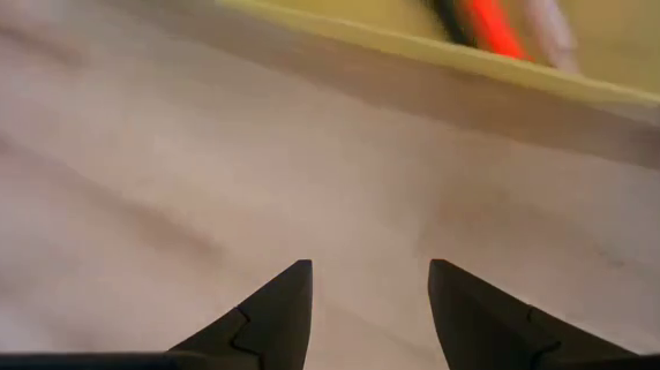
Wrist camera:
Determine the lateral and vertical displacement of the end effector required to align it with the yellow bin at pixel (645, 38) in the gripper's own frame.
Move the gripper 11.6 centimeters right and 6.8 centimeters up.

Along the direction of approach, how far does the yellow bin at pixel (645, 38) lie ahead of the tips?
Something like 7.6 centimeters.

